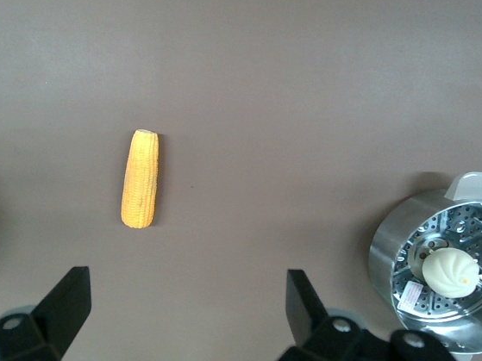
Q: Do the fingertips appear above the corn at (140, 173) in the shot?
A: No.
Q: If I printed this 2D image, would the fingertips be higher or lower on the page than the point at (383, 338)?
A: In the 2D image, the fingertips appear higher than the point at (383, 338).
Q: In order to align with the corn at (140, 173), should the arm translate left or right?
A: Easy: left.
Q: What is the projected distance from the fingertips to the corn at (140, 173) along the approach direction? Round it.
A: I'd say 35 cm.
